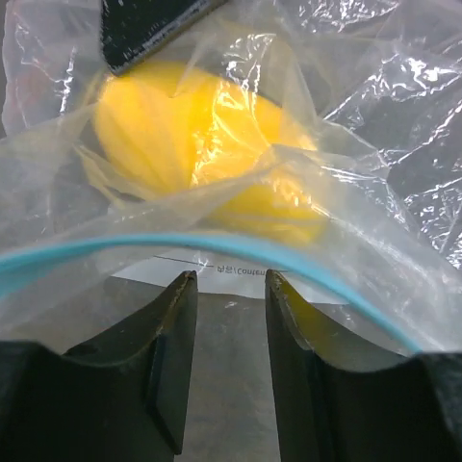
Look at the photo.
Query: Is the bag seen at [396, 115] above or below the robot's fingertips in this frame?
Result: In the frame, the bag seen at [396, 115] is above the robot's fingertips.
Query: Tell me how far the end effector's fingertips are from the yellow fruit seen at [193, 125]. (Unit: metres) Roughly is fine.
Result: Something like 0.07 m.
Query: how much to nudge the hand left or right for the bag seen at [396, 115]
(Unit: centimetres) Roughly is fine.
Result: Should be 10 cm to the right.
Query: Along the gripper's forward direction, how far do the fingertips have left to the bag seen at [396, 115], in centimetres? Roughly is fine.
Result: Approx. 11 cm.
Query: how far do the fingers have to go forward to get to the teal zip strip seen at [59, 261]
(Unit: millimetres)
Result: 16 mm in the pointing direction.
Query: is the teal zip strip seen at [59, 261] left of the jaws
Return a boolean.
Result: true
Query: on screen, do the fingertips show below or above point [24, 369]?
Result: The fingertips appear above point [24, 369] in the photo.
